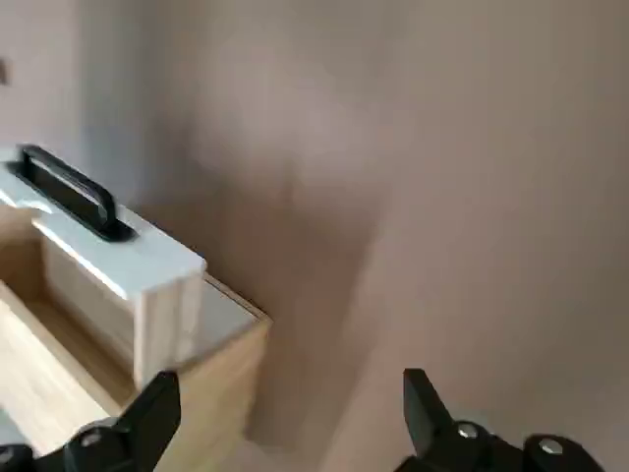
(1) How long would a straight line from the point at (470, 182) to the point at (43, 85) be (millimeters)? Spell it out.
Solution: Seven hundred six millimetres
(2) Need depth of the point at (371, 173) from the camera. Give it in millimeters. Spell it out.
Solution: Three hundred fifty-one millimetres
(3) What depth does the camera see the point at (152, 98) at (millimeters)? Spell it out.
Solution: Four hundred ninety-two millimetres
(4) how far past the point at (362, 58) is the point at (240, 216), depth-wise
Give it in millimeters. Spell it out.
Solution: One hundred forty-one millimetres
(5) Depth check: which is nearer the camera, the point at (470, 182) or the point at (43, 85)?
Solution: The point at (470, 182)
